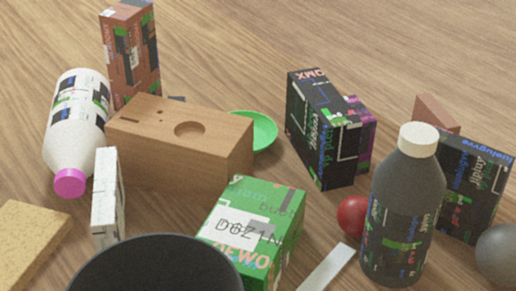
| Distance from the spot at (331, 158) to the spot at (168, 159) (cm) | 16.7 |
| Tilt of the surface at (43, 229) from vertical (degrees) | 90 |
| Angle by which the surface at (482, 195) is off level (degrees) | 90 |
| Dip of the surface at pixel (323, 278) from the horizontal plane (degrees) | 0 |
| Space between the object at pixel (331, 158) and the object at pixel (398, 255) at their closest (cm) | 8.1 |
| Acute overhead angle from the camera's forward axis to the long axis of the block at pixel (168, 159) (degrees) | 69 |
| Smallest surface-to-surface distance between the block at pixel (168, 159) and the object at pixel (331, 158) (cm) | 5.8 |
